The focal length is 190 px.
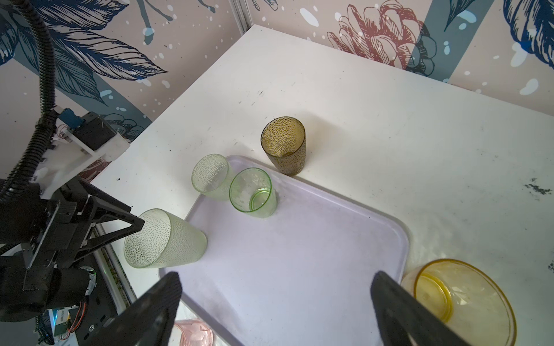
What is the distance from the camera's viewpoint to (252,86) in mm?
541

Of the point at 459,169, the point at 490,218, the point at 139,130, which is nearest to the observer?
the point at 490,218

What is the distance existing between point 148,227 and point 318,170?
1.002 feet

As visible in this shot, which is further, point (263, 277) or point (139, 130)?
point (139, 130)

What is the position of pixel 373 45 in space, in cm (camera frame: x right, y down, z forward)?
(23.7, -28.2, 47.2)

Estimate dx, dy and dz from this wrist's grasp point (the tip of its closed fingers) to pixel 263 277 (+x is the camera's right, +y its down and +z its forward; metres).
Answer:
(-0.020, 0.121, 0.237)

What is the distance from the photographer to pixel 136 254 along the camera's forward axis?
0.283 meters

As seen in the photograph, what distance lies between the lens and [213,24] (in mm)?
641

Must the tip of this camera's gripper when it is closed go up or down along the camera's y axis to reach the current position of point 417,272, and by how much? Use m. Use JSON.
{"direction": "down", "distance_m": 0.057}

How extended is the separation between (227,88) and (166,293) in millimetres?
560

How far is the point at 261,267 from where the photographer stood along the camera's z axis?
33.8 centimetres

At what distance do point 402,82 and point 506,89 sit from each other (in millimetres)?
169

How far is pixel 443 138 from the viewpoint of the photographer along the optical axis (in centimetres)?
35.9

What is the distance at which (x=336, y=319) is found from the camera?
28.4 centimetres

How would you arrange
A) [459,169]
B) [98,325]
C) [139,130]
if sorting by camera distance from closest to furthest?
[459,169], [98,325], [139,130]

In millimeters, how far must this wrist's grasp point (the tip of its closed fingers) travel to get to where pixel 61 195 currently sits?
249

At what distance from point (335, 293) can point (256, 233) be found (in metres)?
0.159

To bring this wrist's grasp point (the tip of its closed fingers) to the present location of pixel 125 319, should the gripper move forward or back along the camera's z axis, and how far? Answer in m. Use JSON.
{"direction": "back", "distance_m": 0.029}

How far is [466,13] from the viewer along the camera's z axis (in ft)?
1.094

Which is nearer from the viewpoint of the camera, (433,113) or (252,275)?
(252,275)

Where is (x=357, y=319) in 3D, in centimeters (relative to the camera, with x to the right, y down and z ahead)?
(11.7, 20.1, 27.9)

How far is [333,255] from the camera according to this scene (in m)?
0.320

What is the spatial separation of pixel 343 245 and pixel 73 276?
1.656 feet

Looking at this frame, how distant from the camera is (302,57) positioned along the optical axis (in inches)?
21.36

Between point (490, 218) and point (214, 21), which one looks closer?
point (490, 218)

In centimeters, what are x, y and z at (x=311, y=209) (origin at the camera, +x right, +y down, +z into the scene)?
(6.6, 6.9, 36.0)

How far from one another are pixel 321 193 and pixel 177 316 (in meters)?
0.327
